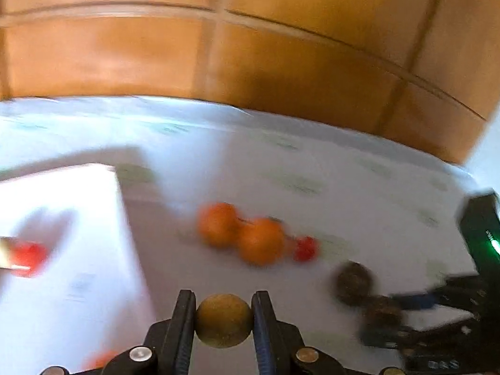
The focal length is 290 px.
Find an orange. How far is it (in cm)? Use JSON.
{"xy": [262, 243], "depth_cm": 23.6}
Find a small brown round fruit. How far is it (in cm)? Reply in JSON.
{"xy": [222, 316], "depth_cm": 11.1}
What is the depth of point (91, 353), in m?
0.17
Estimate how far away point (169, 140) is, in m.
0.36
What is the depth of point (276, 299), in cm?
23.7
